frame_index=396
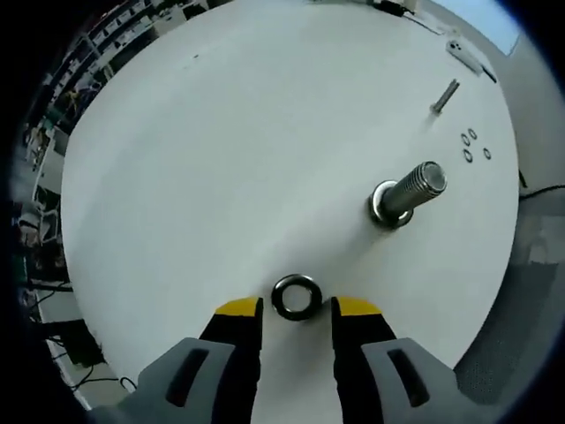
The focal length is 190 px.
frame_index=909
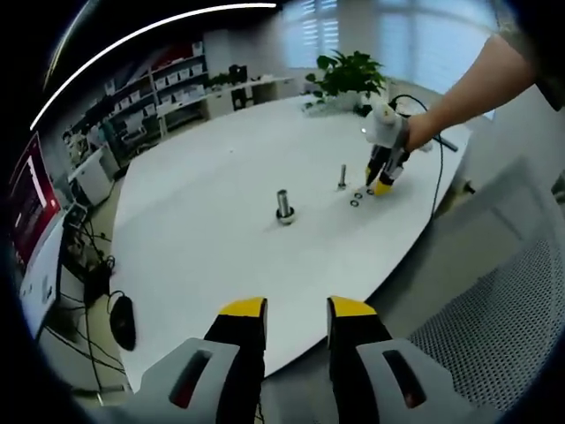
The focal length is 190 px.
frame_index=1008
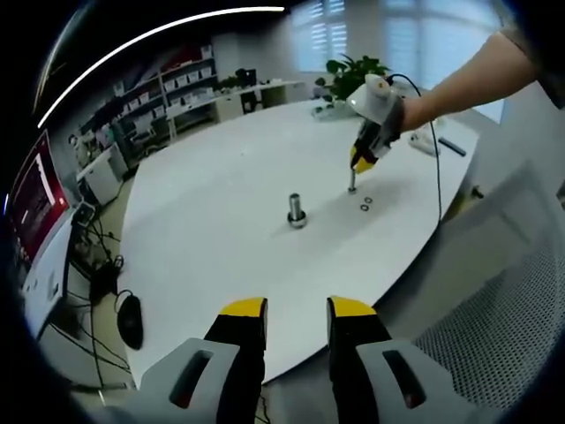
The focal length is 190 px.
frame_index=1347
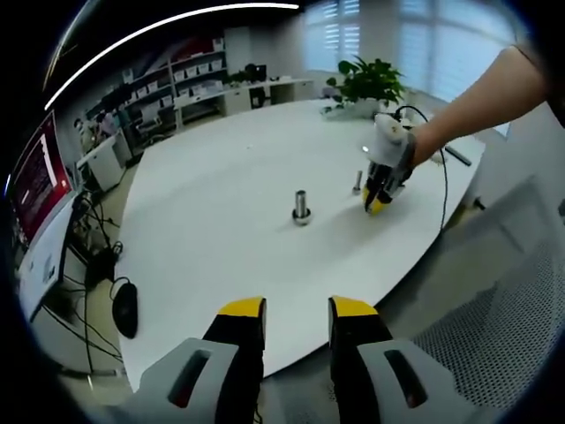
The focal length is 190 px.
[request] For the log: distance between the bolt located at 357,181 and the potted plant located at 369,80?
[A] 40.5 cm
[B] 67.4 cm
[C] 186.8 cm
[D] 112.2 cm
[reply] [B] 67.4 cm
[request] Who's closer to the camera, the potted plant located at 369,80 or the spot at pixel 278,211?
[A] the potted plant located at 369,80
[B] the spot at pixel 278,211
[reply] [B] the spot at pixel 278,211
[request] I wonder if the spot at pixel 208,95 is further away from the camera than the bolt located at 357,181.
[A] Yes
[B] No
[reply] [A] Yes
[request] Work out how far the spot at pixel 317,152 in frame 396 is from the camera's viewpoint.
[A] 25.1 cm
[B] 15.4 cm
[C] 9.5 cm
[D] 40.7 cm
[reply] [B] 15.4 cm
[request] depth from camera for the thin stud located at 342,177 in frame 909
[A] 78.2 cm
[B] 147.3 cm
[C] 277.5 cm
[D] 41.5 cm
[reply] [D] 41.5 cm
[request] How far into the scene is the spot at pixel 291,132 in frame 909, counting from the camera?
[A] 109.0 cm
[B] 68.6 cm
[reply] [B] 68.6 cm
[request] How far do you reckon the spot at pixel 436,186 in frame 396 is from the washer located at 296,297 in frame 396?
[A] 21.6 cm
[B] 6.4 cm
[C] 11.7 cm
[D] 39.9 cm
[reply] [C] 11.7 cm
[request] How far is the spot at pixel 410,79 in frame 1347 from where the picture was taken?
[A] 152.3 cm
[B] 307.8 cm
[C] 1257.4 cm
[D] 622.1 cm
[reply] [A] 152.3 cm
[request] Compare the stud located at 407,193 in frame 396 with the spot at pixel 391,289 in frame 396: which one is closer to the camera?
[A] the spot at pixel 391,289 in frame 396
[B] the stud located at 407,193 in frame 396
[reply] [B] the stud located at 407,193 in frame 396
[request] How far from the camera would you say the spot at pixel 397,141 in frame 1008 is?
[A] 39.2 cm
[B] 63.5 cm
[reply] [B] 63.5 cm
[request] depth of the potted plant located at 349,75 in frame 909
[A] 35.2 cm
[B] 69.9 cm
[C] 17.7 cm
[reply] [B] 69.9 cm
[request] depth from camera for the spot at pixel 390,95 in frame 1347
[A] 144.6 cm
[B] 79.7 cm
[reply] [B] 79.7 cm
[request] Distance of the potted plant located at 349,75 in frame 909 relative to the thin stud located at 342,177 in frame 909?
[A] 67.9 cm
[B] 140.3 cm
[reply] [A] 67.9 cm
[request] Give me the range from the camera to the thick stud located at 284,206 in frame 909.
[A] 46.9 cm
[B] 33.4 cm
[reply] [B] 33.4 cm
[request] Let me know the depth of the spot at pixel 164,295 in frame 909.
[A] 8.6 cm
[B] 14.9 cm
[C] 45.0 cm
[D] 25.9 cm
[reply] [D] 25.9 cm
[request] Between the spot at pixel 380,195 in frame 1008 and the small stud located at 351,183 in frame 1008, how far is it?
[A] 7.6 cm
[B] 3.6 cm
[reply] [A] 7.6 cm
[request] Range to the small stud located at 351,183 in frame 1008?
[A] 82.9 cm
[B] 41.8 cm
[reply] [B] 41.8 cm
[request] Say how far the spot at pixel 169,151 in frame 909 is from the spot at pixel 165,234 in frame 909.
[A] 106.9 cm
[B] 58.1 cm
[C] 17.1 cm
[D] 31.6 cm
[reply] [B] 58.1 cm
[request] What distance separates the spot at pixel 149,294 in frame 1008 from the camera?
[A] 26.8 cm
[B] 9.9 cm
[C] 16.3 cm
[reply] [A] 26.8 cm
